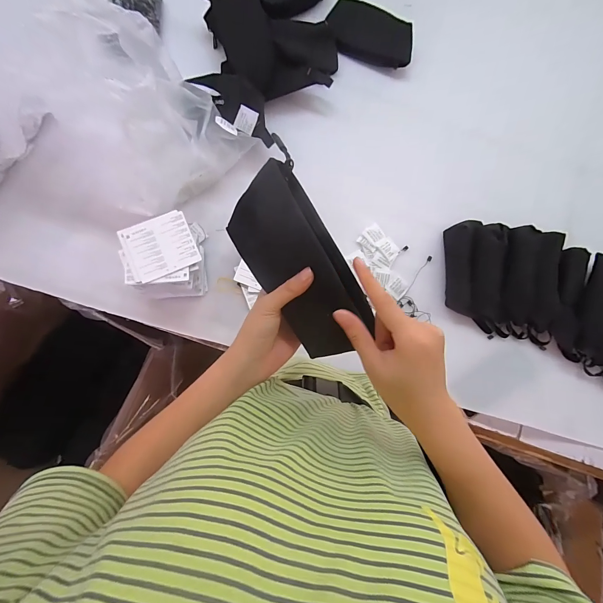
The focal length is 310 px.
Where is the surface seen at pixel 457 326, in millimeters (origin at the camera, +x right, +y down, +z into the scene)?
(307, 50, 612)

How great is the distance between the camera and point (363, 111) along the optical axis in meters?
0.657

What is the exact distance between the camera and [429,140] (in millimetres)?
670

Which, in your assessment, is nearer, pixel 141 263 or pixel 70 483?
pixel 70 483

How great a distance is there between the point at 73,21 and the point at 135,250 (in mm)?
285

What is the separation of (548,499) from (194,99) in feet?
4.369

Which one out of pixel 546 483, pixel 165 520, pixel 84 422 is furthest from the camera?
pixel 84 422

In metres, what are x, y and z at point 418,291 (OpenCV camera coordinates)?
(0.235, -0.020, 0.622)

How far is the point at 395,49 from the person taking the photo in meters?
0.645

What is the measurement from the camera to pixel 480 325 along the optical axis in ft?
2.019

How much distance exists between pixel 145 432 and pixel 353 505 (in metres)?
0.228

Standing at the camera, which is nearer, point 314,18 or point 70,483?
point 70,483

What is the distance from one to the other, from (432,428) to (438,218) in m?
0.496

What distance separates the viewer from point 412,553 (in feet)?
0.637

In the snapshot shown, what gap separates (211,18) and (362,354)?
0.729 m

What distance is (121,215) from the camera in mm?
574

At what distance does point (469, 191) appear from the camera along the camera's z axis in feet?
2.167

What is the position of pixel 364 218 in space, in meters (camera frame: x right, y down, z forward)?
(0.131, -0.171, 0.639)

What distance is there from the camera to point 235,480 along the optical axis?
0.202 meters

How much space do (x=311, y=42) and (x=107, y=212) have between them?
1.682 feet

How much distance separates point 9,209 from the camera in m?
0.581

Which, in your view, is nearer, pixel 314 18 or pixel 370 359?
pixel 370 359

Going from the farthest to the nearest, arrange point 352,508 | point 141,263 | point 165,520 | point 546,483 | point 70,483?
point 546,483, point 141,263, point 70,483, point 352,508, point 165,520
